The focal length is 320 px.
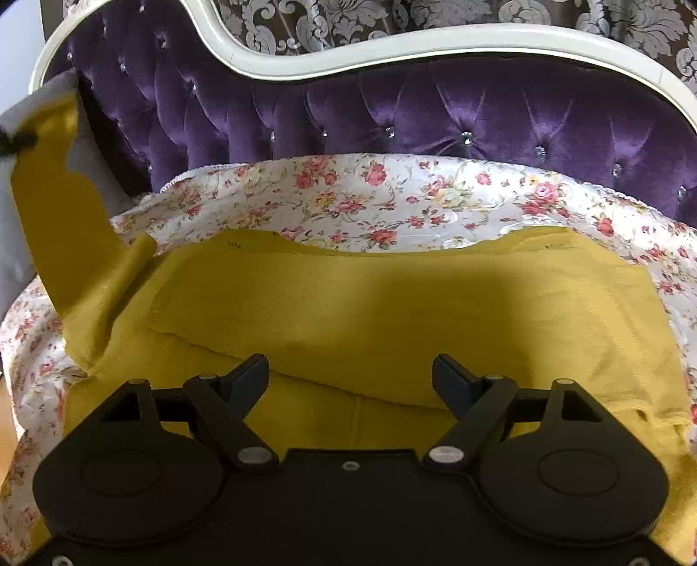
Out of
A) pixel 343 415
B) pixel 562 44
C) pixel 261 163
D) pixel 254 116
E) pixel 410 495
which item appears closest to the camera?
pixel 410 495

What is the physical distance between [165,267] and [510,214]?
31.3cm

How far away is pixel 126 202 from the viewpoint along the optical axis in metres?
0.463

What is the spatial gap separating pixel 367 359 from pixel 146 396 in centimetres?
12.2

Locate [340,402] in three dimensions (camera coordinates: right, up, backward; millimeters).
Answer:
(-6, -60, -159)

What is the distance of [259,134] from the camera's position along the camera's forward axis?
1.487 feet

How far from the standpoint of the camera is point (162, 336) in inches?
8.10

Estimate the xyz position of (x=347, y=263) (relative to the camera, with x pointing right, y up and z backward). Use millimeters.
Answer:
(-3, 16, -237)

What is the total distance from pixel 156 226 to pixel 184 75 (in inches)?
11.83

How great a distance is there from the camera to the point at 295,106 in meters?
0.406

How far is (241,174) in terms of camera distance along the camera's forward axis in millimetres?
393

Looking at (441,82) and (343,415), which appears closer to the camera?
(343,415)

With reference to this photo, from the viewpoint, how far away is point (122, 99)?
16.96 inches

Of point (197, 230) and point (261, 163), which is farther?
point (261, 163)

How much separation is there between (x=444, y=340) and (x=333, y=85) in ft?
1.182

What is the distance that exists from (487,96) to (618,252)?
207 mm

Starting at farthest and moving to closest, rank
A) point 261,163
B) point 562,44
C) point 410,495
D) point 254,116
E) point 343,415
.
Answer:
point 254,116 > point 261,163 > point 562,44 > point 343,415 > point 410,495

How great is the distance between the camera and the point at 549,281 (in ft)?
0.610

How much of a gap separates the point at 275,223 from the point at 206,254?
74 mm

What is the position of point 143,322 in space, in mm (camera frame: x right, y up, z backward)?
(-162, -29, -215)

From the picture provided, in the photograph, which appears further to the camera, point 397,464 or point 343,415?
point 343,415

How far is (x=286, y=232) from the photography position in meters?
0.291

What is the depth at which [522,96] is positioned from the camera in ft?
0.872
